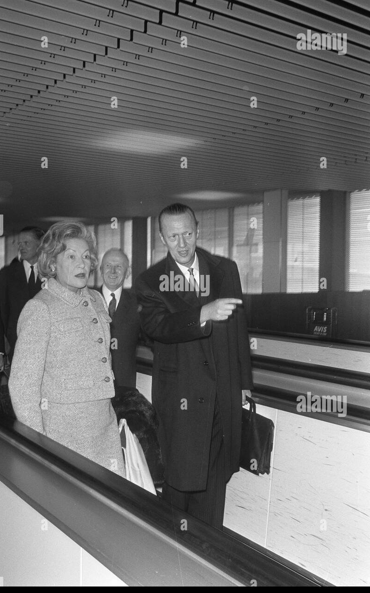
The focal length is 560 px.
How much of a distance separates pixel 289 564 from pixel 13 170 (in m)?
9.26

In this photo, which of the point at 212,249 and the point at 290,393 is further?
the point at 212,249

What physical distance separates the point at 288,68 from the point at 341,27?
0.91m

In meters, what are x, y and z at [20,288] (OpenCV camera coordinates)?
(-1.32, -0.06, 4.45)

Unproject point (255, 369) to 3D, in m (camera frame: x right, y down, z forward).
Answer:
(0.37, 0.38, 2.92)

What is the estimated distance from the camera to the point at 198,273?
2.43 m

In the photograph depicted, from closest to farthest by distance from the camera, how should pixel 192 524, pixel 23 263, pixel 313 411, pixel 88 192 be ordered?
pixel 192 524 < pixel 313 411 < pixel 23 263 < pixel 88 192

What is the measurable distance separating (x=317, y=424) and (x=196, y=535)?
1432 millimetres

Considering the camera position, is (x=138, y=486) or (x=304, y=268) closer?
(x=138, y=486)

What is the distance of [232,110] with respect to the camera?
22.8 ft

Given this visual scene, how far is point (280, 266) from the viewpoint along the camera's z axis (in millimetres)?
13203

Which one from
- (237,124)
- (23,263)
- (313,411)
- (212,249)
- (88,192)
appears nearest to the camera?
(313,411)

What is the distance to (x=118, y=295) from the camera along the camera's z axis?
10.5 ft

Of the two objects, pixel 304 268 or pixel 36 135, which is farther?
pixel 304 268

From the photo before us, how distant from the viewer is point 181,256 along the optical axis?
7.82 ft

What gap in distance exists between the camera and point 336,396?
7.96 ft

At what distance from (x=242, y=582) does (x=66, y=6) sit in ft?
14.1

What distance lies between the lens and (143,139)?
823 centimetres

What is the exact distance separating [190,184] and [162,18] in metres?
7.39

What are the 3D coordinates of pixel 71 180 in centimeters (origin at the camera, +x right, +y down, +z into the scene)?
(-228, -233, 1123)

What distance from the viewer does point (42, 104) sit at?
659 cm

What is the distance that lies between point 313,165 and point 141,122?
12.6 feet

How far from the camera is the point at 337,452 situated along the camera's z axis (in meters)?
2.40
